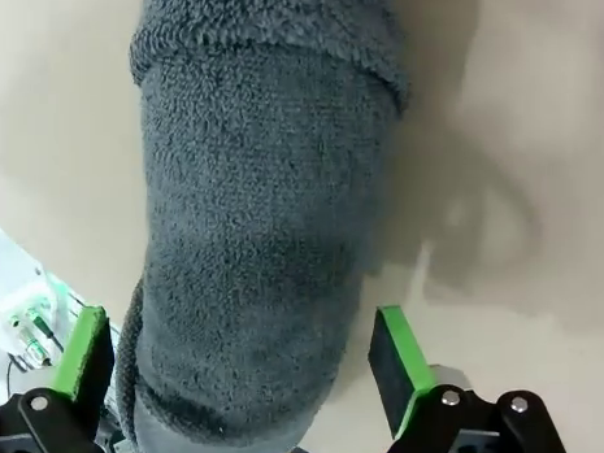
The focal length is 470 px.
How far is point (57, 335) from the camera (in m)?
0.61
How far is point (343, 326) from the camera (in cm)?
13.2
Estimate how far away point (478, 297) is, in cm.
15.4
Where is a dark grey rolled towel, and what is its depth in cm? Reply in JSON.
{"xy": [261, 177], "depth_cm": 10.9}
